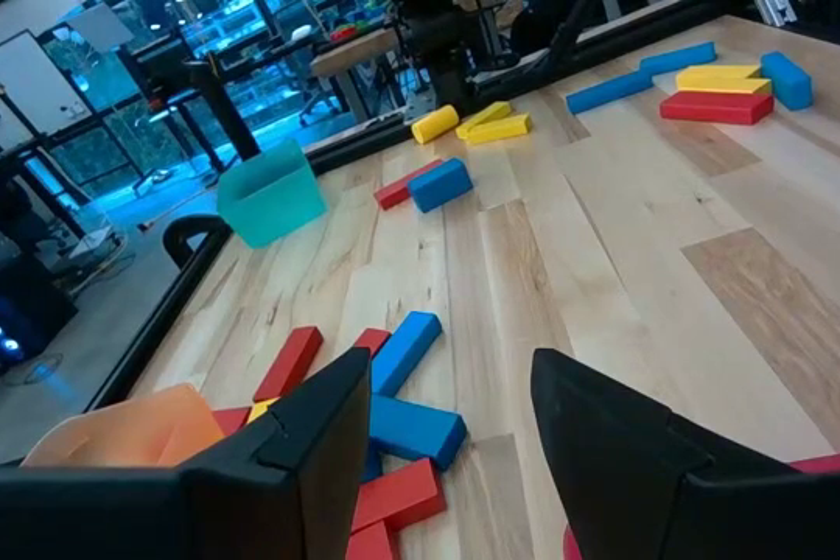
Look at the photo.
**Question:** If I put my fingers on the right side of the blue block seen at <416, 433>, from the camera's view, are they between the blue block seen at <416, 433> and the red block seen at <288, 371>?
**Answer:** no

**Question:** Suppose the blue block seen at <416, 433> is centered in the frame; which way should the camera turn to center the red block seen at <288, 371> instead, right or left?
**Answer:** left

